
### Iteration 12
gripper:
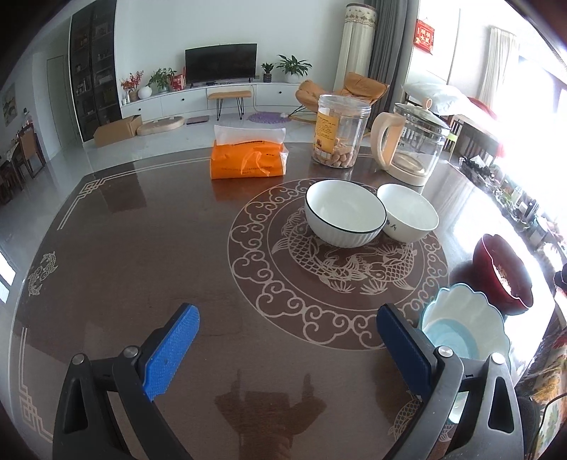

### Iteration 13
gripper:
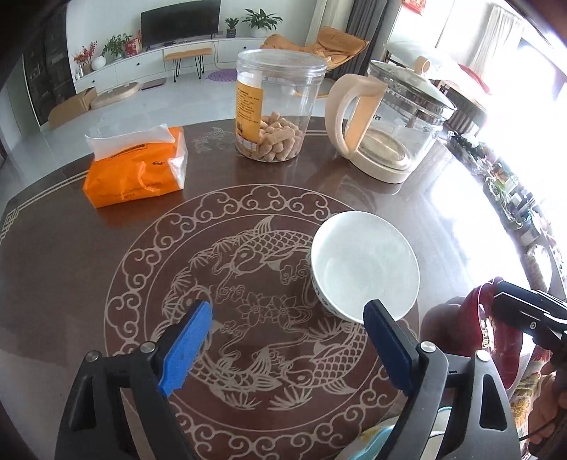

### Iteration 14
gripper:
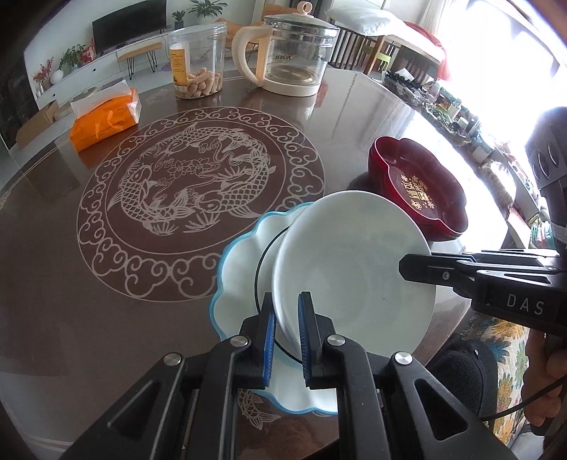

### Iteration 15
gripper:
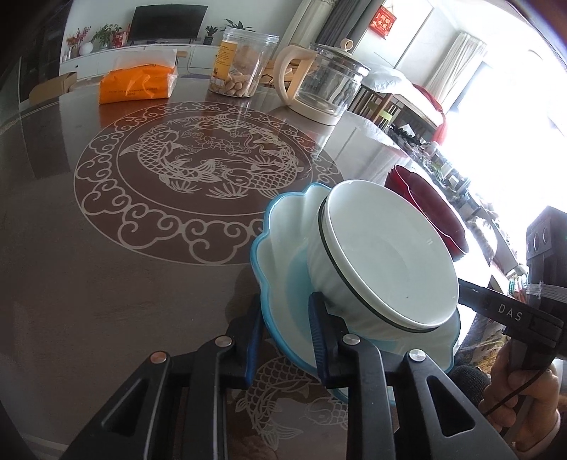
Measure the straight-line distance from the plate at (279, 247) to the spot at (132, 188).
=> I'd say 15.4 cm.
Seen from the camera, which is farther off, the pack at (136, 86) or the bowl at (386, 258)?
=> The more distant is the pack.
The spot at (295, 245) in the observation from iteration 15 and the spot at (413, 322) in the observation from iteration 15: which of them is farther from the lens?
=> Looks like the spot at (295, 245) in the observation from iteration 15.
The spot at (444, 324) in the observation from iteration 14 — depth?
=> Approximately 21.9 cm.
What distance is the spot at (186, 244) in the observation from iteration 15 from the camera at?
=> Roughly 15.7 cm.
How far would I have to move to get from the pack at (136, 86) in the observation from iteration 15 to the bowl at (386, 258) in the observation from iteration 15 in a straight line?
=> roughly 44.4 cm
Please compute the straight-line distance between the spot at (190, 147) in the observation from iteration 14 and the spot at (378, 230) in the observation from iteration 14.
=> I'd say 27.8 cm.
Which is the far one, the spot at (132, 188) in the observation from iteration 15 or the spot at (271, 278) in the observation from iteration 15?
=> Looks like the spot at (132, 188) in the observation from iteration 15.
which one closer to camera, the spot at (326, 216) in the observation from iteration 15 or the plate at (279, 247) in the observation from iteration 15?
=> The spot at (326, 216) in the observation from iteration 15, I think.
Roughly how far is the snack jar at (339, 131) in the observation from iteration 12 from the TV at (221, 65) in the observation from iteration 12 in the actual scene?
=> Somewhere around 256.8 cm.
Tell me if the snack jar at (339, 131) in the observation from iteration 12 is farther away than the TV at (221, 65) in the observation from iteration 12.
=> no
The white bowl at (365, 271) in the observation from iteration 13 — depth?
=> I'd estimate 22.0 cm.
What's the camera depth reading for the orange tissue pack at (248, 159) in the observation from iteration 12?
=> Approximately 38.5 cm.
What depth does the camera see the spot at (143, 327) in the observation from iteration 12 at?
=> I'd estimate 20.0 cm.
